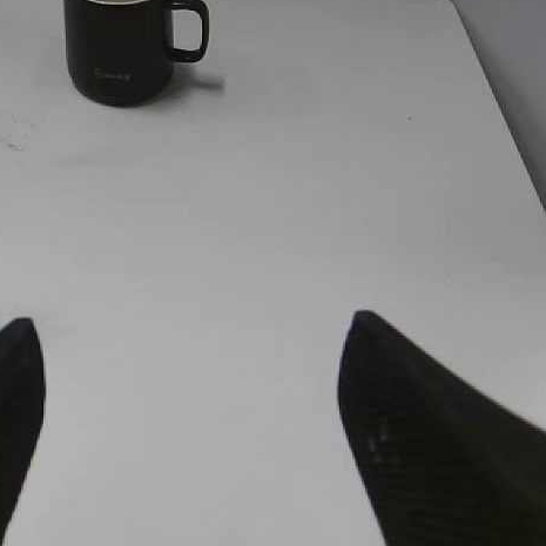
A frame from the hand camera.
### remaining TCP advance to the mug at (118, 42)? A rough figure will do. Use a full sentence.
Along the tool axis, the mug at (118, 42) sits beyond the tool tip by 36 centimetres.

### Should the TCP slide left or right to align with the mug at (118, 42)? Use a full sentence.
The side of the gripper that the mug at (118, 42) is on is the left.

